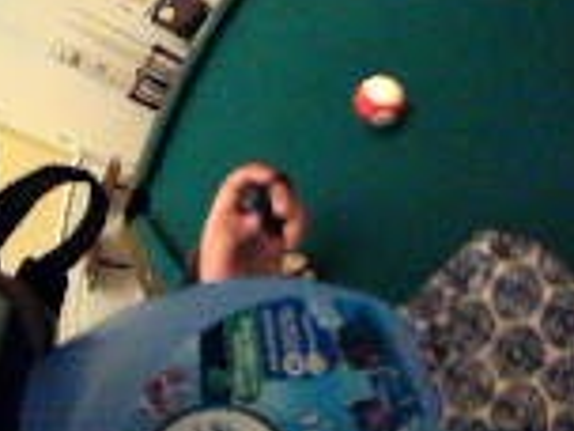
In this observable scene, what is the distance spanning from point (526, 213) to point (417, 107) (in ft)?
0.545

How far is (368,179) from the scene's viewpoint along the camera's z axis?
33.6 cm

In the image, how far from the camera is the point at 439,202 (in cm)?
27.0

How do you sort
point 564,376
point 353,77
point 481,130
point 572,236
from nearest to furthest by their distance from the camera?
point 564,376, point 572,236, point 481,130, point 353,77

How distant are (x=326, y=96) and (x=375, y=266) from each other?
248 mm

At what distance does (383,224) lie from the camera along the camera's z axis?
31.1 cm

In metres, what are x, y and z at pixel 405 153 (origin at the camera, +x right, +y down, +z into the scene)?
(0.126, -0.064, 0.307)

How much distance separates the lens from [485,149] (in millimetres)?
245

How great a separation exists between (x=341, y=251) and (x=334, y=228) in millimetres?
30

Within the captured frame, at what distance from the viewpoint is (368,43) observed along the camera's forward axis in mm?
379

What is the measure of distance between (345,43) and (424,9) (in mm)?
134

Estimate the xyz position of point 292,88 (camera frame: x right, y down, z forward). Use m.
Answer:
(0.006, -0.204, 0.474)

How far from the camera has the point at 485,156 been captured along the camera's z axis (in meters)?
0.245

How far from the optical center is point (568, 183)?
0.186m

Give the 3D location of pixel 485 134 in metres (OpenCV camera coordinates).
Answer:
(0.189, -0.073, 0.247)

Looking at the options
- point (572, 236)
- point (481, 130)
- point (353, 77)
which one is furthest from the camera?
point (353, 77)

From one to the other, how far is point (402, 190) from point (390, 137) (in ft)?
0.213

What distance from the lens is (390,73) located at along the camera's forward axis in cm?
34.1

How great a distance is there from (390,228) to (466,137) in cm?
11.9

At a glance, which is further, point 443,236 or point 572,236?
point 443,236

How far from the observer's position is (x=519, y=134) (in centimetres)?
22.3

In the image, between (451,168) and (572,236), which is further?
(451,168)

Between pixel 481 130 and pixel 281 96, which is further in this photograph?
pixel 281 96
